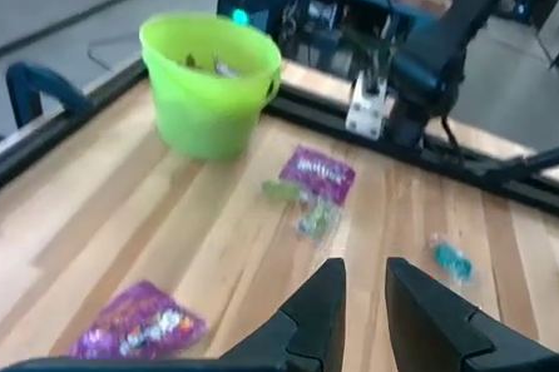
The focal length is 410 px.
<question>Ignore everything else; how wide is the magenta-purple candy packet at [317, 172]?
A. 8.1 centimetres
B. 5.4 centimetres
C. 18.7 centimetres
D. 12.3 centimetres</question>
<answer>A.</answer>
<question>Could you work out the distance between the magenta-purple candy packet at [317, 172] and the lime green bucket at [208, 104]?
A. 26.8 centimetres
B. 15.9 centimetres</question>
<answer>B.</answer>
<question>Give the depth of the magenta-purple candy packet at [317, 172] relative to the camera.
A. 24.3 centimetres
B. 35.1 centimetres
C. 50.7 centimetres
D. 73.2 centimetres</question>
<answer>C.</answer>
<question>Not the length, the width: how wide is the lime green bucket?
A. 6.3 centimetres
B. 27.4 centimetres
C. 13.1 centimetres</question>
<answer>C.</answer>
